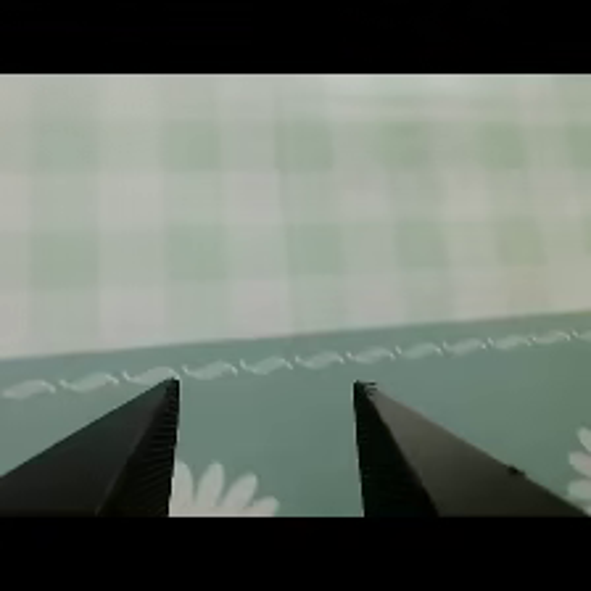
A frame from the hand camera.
The depth at point (83,164) is 15 inches.
Point (468,244) lies at roughly 18 inches from the camera.
From where the picture was taken, point (415,404) is about 16 inches away.
